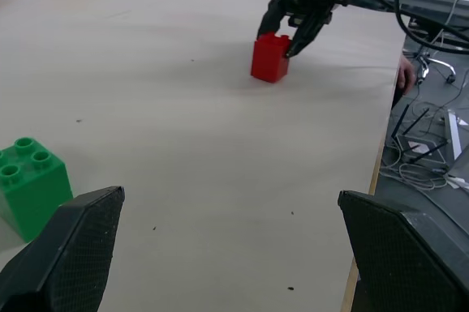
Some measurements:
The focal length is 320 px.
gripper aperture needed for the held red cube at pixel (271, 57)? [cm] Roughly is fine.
It measures about 4 cm.
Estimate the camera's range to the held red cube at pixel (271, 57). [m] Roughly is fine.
Looks like 0.33 m.
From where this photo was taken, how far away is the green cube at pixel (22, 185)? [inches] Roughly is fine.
6 in, roughly.
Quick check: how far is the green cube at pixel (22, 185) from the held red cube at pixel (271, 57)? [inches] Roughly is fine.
The distance is about 11 in.
